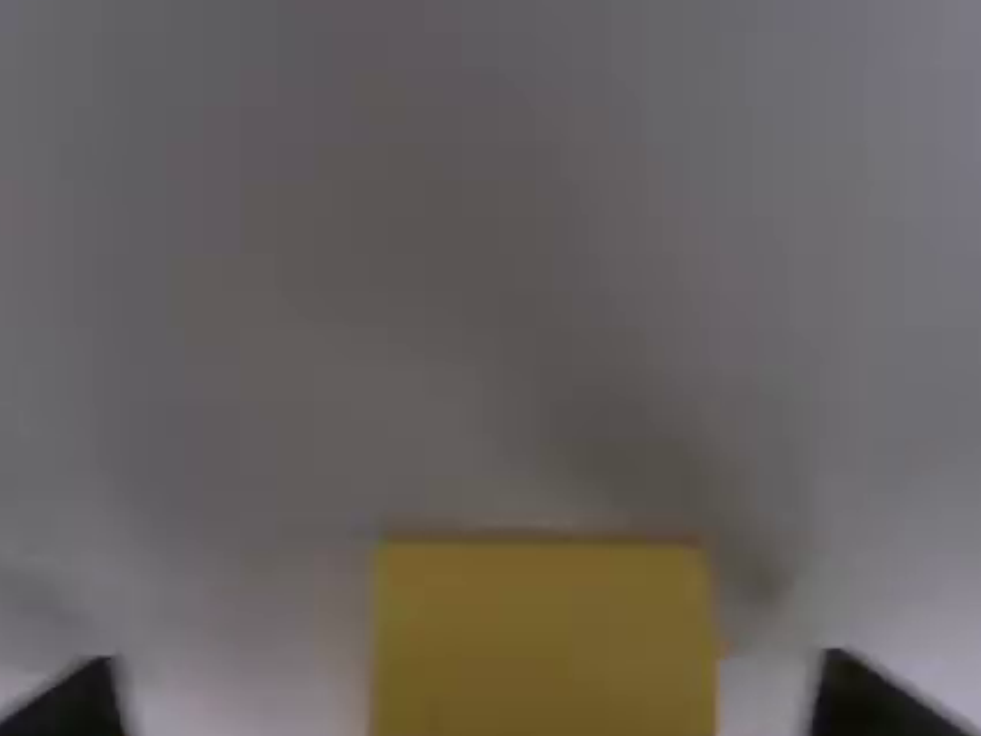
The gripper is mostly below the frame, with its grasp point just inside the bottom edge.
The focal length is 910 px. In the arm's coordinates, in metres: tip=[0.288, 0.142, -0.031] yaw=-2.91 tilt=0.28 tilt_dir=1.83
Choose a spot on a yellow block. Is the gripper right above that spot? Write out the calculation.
Yellow block: at (543, 677)
Where the gripper would land: (471, 706)
Gap right in the picture ≈ 0.006 m
Gap up in the picture ≈ 0.014 m
Picture right, in the arm's axes = (cos(yaw), sin(yaw)) = (cos(-2.91), sin(-2.91)) = (-0.973, -0.230)
Picture up, in the arm's axes = (-sin(yaw), cos(yaw)) = (0.230, -0.973)
Move = gap right × picture right + gap up × picture up = 0.006 × (-0.973, -0.230) + 0.014 × (0.230, -0.973) = (-0.003, -0.015) m
Goal = tip + move = (0.288, 0.142) + (-0.003, -0.015) = (0.285, 0.127) m
Distance to move = √((-0.003)² + (-0.015)²) = 0.015 m
Lined up (within 0.02 m)? 0.015 < 0.02, so yes
